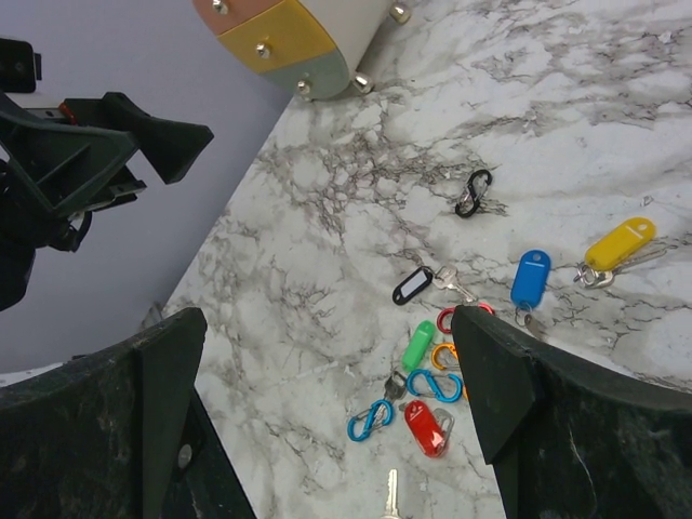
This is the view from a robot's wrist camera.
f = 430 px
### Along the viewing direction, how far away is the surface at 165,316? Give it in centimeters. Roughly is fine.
Roughly 78 centimeters.

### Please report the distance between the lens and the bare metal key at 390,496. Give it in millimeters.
Roughly 335 millimeters.

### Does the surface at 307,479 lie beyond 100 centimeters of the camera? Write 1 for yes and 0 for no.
0

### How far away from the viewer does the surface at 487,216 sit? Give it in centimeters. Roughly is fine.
Roughly 39 centimeters.

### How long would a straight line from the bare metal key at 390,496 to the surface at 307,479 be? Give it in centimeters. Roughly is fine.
Roughly 10 centimeters.

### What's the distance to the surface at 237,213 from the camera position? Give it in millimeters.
Roughly 750 millimeters.

